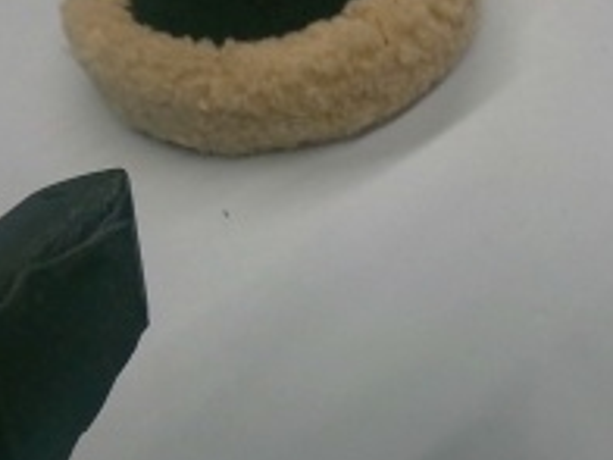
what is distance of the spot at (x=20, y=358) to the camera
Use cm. 7.3
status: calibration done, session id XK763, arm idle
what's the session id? it's XK763
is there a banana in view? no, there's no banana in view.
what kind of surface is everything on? a plain, pale whitish surface
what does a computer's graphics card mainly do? it does the work of drawing images and video for the screen.
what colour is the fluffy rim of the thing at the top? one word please tan
